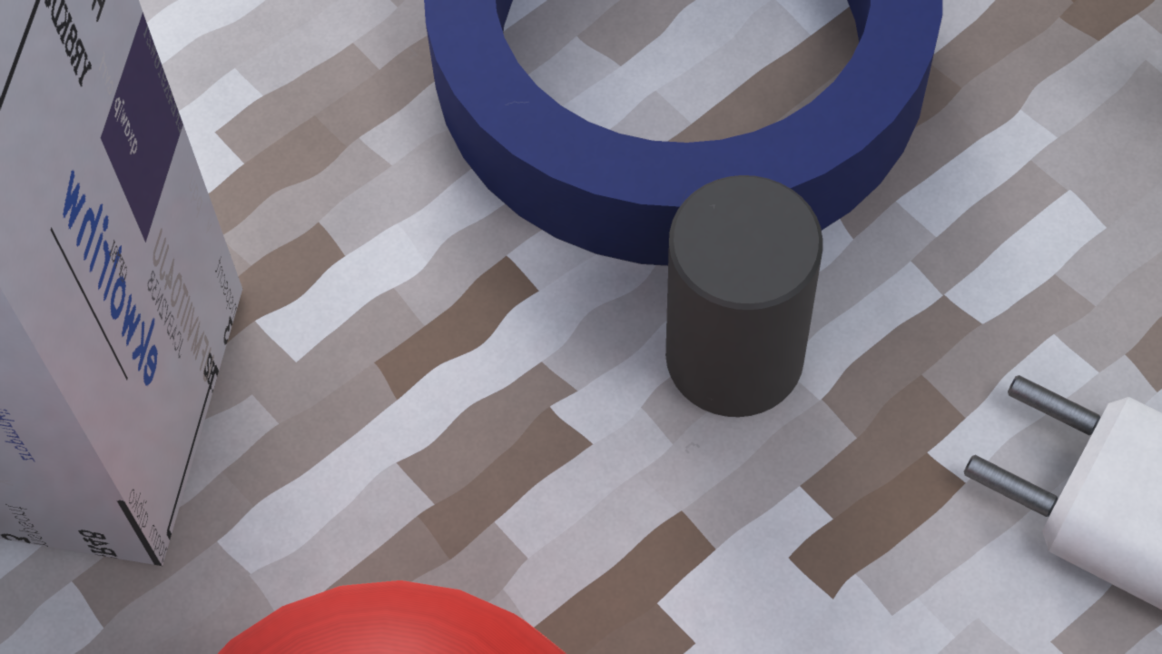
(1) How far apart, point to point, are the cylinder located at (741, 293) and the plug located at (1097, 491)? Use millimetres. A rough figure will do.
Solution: 77 mm.
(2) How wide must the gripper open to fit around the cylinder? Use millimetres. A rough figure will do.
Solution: 26 mm.
